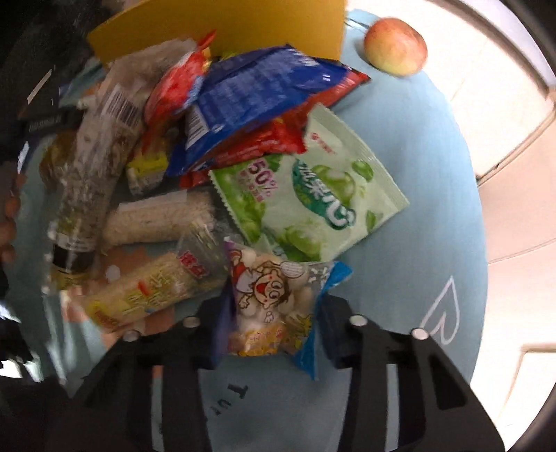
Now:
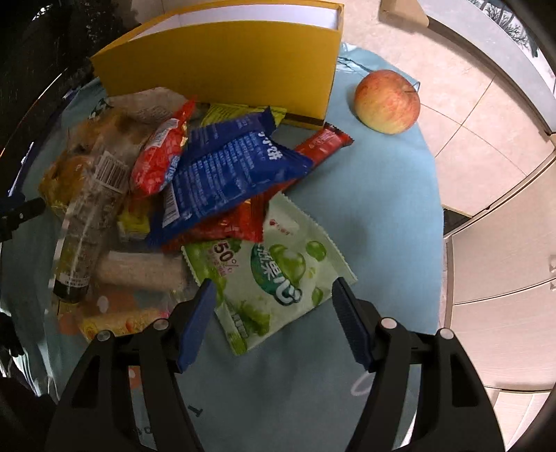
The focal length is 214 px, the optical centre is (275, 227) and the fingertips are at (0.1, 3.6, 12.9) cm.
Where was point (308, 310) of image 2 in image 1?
[362, 237]
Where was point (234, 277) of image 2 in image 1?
[274, 201]
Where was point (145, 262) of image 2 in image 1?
[163, 203]
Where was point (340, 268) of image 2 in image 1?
[390, 190]
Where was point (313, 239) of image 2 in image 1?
[358, 158]
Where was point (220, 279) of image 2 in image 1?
[257, 205]
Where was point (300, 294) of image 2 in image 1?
[353, 215]
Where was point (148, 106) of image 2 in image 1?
[157, 58]
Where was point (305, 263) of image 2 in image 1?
[354, 182]
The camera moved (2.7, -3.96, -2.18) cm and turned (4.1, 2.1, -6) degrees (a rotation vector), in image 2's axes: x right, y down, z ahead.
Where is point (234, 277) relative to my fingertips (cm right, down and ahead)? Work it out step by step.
In image 1: (274, 201)
Lens distortion: small
Without the rotation = (274, 201) rotated by (-4.1, -2.1, 6) degrees = (268, 216)
Parallax in y = 216 − 277 = -61 px
Pixels from centre = 216 − 227 = -11 px
Depth = (focal length × move down − pixels from centre × move ahead) ÷ parallax = (214 × (-3.96) − (-11) × (-2.18)) ÷ (-61) = (-847.44 − 23.98) ÷ (-61) = -871.42 ÷ (-61) = 14.3 cm
Right of the camera ≈ -2.8 cm
Down from the camera ≈ 3.5 cm
Offset = (right, down, depth) − fingertips = (-2.8, 3.5, 14.3) − (0.1, 3.6, 12.9) = (-2.9, -0.1, 1.4) cm
Between the fingers? maybe
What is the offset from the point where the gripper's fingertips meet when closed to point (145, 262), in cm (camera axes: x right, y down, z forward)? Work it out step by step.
In image 1: (163, 203)
Lens distortion: too large to triangulate
Estimated depth ≈ 13.9 cm
Right of the camera ≈ -9.9 cm
Down from the camera ≈ 2.7 cm
Offset = (right, down, depth) − fingertips = (-9.9, 2.7, 13.9) − (0.1, 3.6, 12.9) = (-10.0, -0.9, 1.0) cm
Between the fingers? no
